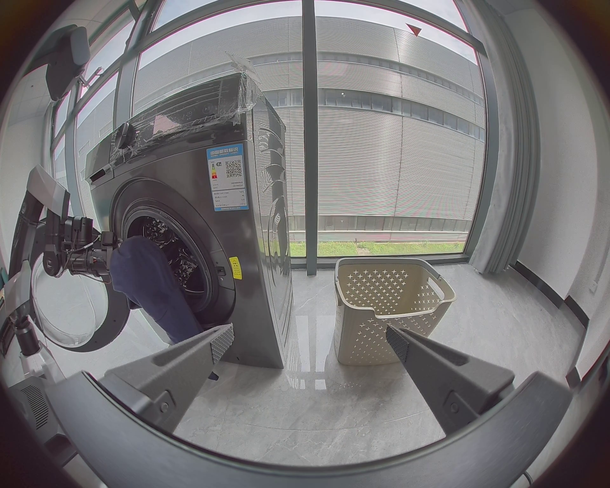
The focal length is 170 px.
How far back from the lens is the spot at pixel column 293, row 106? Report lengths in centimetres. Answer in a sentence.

Looking through the camera, the spot at pixel column 293, row 106 is about 72.2 cm away.

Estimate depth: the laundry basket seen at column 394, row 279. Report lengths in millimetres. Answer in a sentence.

The camera sees the laundry basket seen at column 394, row 279 at a depth of 631 mm.

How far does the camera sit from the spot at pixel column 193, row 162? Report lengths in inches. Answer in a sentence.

The spot at pixel column 193, row 162 lies at roughly 9.2 in from the camera.

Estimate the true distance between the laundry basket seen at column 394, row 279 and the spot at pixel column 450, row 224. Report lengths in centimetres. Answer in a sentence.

The direct distance between the laundry basket seen at column 394, row 279 and the spot at pixel column 450, row 224 works out to 95.9 cm.

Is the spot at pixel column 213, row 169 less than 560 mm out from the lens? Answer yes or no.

Yes

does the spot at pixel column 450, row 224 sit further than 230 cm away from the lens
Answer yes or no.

No

